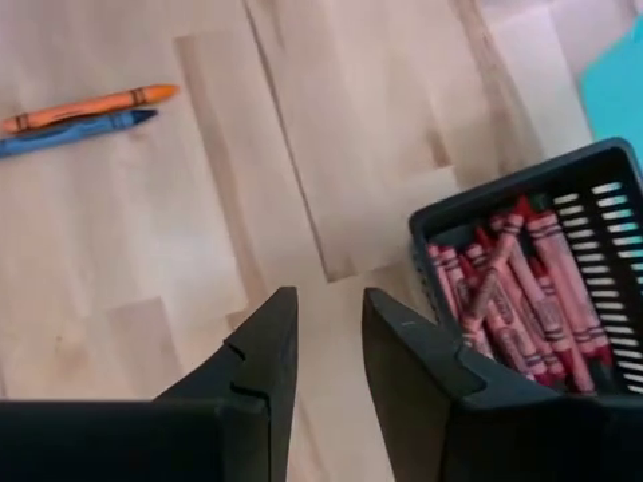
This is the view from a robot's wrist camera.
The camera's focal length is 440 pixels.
The front-to-back separation from the spot at pixel <423, 399> back to the spot at pixel <614, 356> is 17cm.
A straight line from the spot at pixel <429, 157> to the spot at pixel <267, 146> would be 9cm long.
The distance from the camera to the spot at pixel <429, 157> comes out to 25cm.
The distance between the lens and the spot at pixel <334, 350> is 24cm.
Along the camera's viewing axis, the spot at pixel <267, 146> is 24cm out.
Seen from the camera, the spot at pixel <335, 131> lies at a depth of 24cm.
